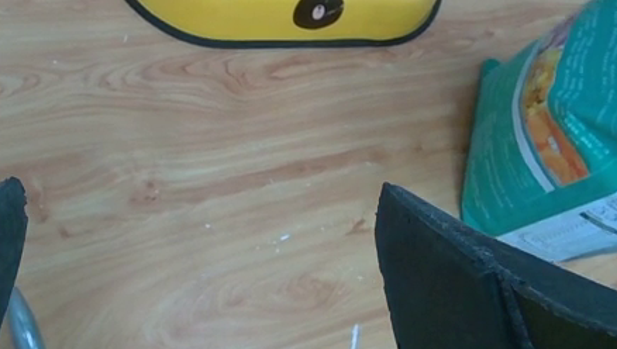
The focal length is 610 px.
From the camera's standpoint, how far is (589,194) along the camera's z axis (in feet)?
1.689

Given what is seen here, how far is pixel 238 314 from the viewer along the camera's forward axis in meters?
0.500

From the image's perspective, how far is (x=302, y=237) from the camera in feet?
1.784

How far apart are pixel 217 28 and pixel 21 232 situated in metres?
0.413

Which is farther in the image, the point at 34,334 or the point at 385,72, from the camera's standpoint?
the point at 385,72

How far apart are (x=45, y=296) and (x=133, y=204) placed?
0.096m

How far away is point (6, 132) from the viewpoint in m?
0.437

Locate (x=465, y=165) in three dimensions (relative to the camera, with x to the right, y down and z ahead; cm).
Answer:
(15.4, -1.1, 65.0)

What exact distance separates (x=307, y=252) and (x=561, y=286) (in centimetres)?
45.1

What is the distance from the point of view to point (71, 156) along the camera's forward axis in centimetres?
45.8

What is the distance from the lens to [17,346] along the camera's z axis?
0.382 metres

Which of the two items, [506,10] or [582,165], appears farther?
[506,10]

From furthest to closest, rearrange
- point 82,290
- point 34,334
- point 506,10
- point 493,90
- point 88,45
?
point 506,10, point 493,90, point 88,45, point 82,290, point 34,334

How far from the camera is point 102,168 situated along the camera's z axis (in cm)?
46.9

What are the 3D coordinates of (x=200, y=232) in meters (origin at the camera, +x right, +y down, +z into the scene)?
(-0.090, 0.048, 0.499)

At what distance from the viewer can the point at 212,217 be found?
506 mm

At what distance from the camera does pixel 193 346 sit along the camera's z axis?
1.567ft

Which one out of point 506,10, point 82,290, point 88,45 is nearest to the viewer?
point 82,290

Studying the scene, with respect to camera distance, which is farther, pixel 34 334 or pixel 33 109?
pixel 33 109

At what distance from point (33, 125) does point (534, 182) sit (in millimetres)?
415

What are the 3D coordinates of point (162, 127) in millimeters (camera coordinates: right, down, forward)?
(-123, -40, 501)

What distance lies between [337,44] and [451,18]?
15.7 cm

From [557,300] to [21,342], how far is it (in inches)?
14.84
